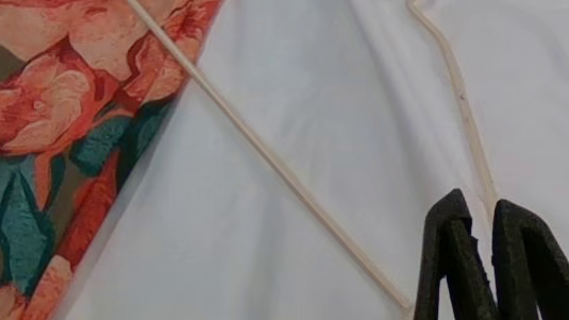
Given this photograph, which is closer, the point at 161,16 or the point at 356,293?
the point at 356,293

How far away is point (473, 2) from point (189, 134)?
0.15m

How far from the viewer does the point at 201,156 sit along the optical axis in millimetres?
325

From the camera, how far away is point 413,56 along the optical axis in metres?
0.33

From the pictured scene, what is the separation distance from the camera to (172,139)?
334 millimetres

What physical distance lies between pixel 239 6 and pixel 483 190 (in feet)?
0.54

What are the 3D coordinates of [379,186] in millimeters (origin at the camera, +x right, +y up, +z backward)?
(41, -11, -294)

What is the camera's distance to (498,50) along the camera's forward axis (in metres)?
0.32

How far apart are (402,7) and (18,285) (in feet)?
0.70

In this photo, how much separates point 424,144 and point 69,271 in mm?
157

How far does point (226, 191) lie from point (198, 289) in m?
0.05

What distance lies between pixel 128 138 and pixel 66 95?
0.04 metres

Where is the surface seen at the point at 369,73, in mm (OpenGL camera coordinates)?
(41, 41, -331)

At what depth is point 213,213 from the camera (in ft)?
1.01

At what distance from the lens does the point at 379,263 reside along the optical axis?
0.897 feet

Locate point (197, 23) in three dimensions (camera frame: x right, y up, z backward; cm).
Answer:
(-4.0, 6.6, -36.7)

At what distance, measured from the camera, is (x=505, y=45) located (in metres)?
0.32

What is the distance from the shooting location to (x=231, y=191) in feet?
1.02

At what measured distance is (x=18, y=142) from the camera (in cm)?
34.0
